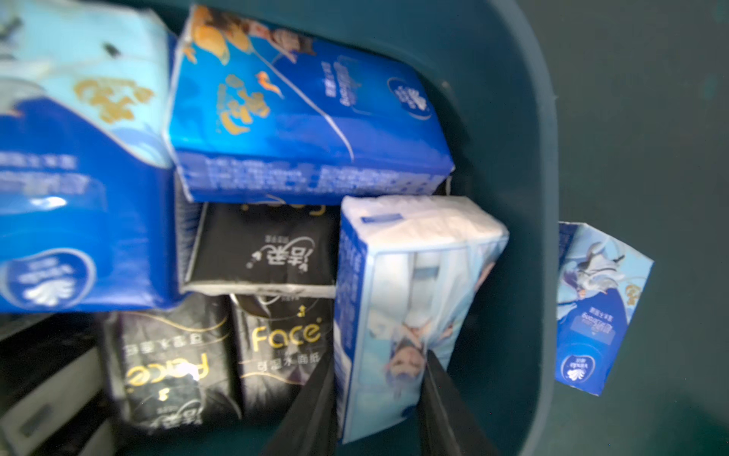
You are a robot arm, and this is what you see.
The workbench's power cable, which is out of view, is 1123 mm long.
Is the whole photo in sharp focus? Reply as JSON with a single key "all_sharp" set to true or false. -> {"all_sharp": false}
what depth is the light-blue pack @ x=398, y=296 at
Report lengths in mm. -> 73 mm
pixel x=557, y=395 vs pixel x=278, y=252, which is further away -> Pixel x=557, y=395
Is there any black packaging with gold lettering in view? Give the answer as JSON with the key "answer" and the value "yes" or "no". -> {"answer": "yes"}
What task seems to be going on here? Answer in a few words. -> Moving small packs into or out of a bin
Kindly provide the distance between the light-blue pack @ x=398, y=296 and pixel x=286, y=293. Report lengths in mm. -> 36 mm
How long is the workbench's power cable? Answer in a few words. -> 1123 mm
